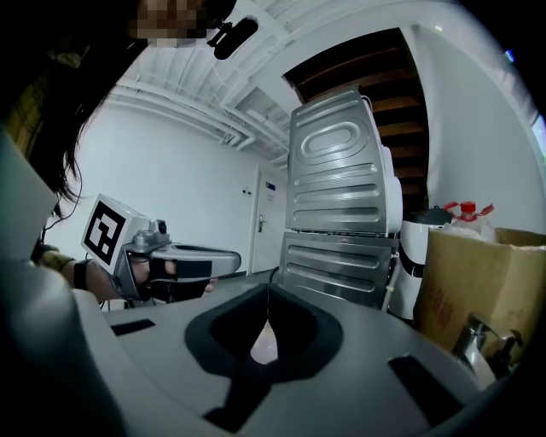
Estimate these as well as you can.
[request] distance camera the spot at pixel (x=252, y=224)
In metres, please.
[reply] 2.237 metres.
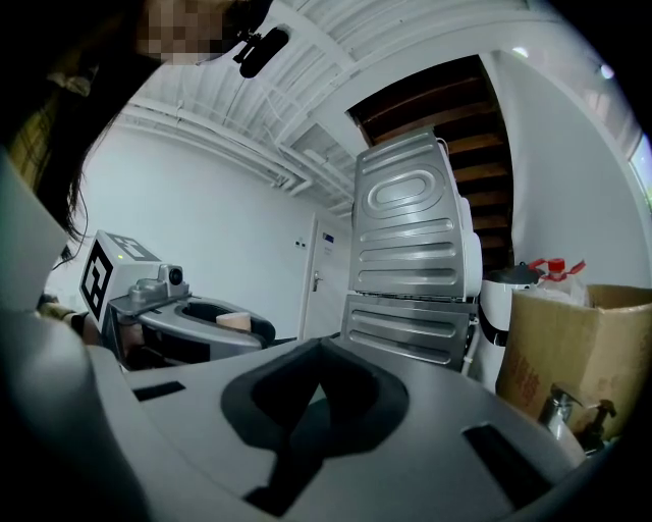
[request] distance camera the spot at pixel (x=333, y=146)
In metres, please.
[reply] 1.612 metres.
